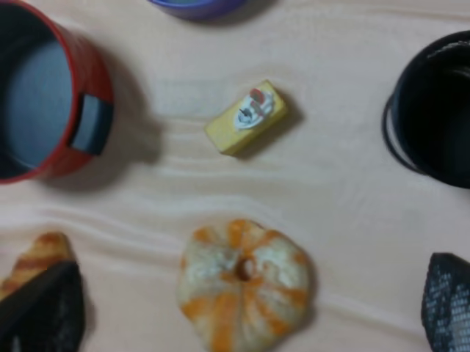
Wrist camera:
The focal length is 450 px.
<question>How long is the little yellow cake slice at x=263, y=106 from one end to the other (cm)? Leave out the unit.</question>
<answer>6.3</answer>
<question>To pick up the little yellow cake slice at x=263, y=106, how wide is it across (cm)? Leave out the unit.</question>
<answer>3.2</answer>
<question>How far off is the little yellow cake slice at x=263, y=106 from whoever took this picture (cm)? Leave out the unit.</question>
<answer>33.6</answer>
